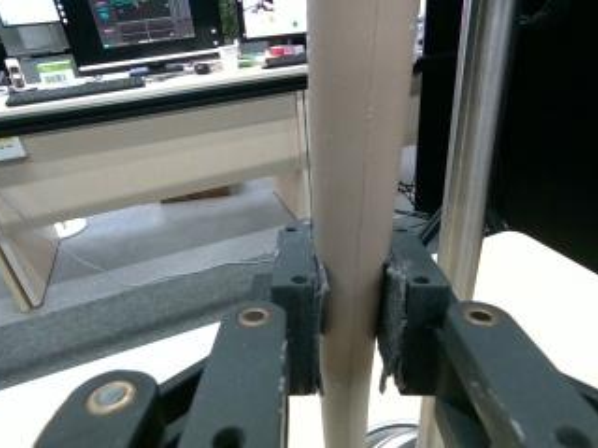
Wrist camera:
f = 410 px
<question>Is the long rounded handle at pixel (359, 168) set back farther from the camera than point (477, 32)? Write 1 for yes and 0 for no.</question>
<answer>0</answer>
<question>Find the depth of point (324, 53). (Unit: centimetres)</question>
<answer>6.6 centimetres</answer>
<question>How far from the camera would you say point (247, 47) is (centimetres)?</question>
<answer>172.5 centimetres</answer>
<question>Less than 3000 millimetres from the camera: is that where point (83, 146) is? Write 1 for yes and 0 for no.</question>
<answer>1</answer>
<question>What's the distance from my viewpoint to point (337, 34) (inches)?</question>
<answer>2.5 inches</answer>
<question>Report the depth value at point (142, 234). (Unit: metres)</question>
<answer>1.992 metres</answer>
